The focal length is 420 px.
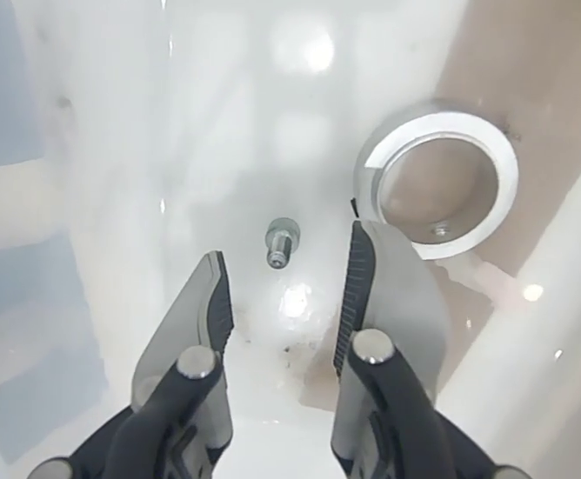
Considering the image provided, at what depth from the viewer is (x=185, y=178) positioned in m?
0.15

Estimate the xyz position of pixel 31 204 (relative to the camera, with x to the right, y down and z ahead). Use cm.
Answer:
(-9.6, -1.4, 15.2)

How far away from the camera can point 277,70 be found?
0.429 ft

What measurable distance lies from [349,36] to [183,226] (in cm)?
8.5

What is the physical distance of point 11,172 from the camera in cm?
14.6

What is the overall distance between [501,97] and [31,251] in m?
0.18

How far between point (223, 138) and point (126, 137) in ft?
0.11

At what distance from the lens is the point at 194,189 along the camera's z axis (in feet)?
0.49

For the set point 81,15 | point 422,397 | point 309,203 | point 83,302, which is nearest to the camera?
point 422,397

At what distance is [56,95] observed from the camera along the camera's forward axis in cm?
13.3

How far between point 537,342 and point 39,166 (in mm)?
213

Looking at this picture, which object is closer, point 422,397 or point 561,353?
point 422,397

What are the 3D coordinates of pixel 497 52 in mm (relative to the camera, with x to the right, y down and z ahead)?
(63, -56, 127)

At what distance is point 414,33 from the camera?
12.5 centimetres

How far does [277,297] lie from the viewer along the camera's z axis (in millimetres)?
174

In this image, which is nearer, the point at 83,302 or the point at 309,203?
the point at 309,203

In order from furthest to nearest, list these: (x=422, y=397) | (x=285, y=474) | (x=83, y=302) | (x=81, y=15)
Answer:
1. (x=285, y=474)
2. (x=83, y=302)
3. (x=81, y=15)
4. (x=422, y=397)

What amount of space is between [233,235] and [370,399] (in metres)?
0.09

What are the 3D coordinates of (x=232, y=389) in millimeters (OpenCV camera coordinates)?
(-26, 73, 201)

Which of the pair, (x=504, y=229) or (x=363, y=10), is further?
(x=504, y=229)

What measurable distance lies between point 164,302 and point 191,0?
0.372ft

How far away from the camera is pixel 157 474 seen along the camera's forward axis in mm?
65

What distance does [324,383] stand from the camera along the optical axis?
7.75 inches
